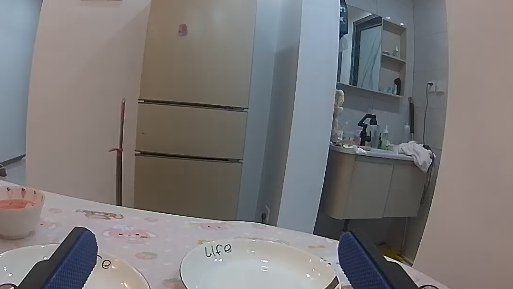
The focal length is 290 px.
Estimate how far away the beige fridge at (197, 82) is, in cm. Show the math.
Actual size ≈ 51.4 cm
Edges: (141, 77), (249, 88)
Apparent size = √((249 - 141)² + (88 - 77)²) = 109 px
Depth = focal length × actual size / apparent size = 290 × 51.4 / 109 = 136.8 cm
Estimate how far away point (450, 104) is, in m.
0.483
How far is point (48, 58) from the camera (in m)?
1.722
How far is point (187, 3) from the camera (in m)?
1.300
